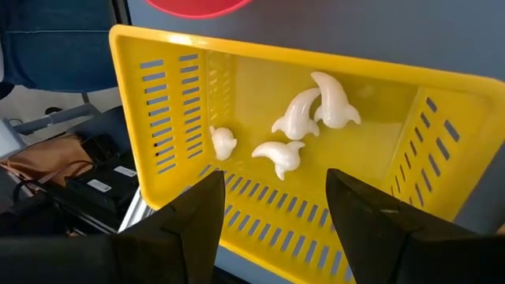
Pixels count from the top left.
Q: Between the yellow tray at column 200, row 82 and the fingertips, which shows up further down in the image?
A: the fingertips
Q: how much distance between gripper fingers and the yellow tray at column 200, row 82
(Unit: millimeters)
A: about 93 millimeters
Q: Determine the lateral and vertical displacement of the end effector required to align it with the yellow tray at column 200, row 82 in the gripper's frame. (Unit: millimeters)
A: 44 millimeters left, then 33 millimeters up
